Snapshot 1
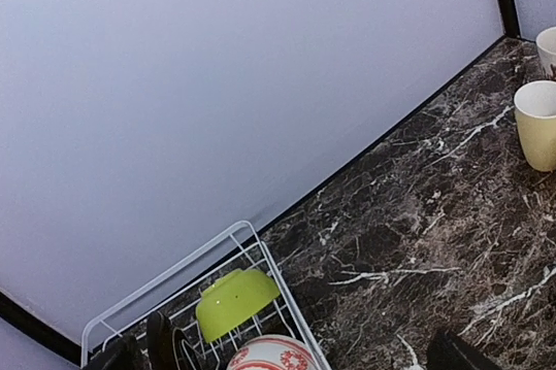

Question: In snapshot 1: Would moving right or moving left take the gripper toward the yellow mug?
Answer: right

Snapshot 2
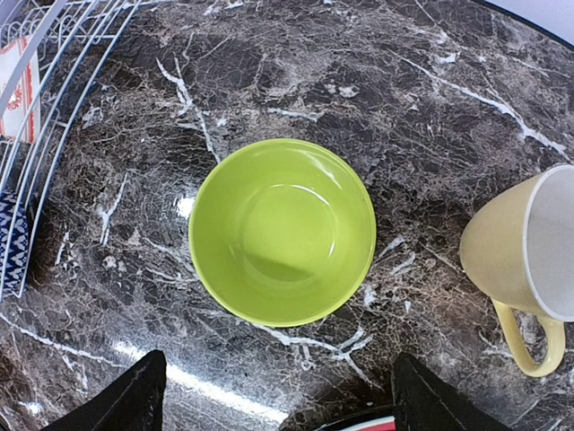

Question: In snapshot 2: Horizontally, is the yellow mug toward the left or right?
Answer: right

